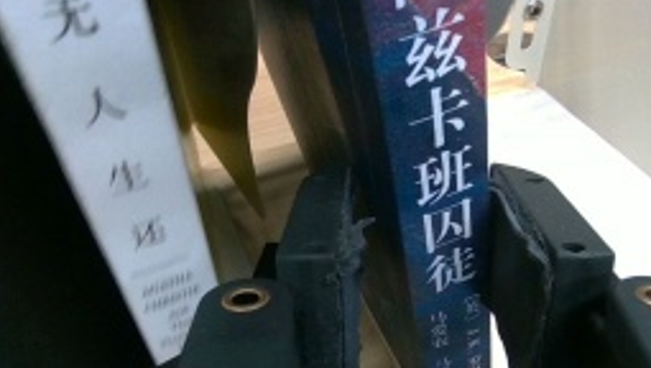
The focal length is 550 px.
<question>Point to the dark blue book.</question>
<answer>x=425, y=177</answer>
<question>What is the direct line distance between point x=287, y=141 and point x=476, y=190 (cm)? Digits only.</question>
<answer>18.5</answer>
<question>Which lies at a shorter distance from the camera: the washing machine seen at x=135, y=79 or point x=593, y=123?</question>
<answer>Not in frame</answer>
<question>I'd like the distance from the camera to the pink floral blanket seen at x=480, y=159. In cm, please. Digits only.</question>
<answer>No pink floral blanket in view</answer>
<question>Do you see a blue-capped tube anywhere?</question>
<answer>No</answer>
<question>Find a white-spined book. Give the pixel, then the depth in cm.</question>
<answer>x=100, y=139, 6.8 cm</answer>
